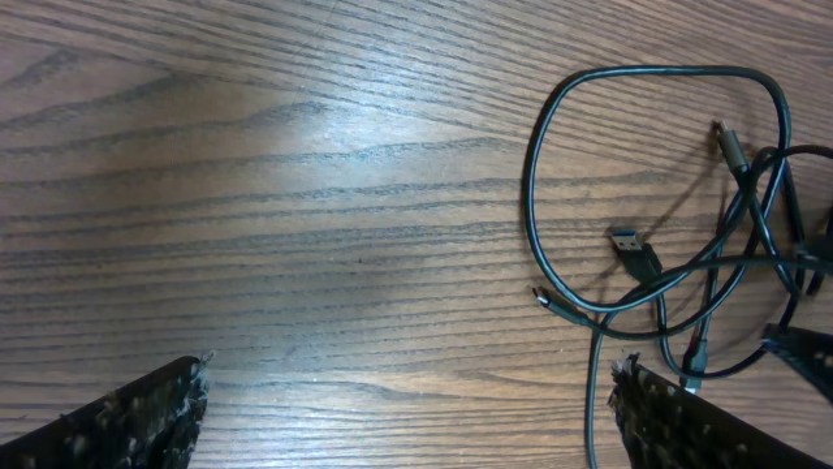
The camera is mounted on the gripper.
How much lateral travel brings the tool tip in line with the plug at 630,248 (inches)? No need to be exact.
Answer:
5 to the right
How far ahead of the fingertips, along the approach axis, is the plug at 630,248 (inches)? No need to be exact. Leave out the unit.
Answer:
5
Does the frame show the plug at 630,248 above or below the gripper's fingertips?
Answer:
above
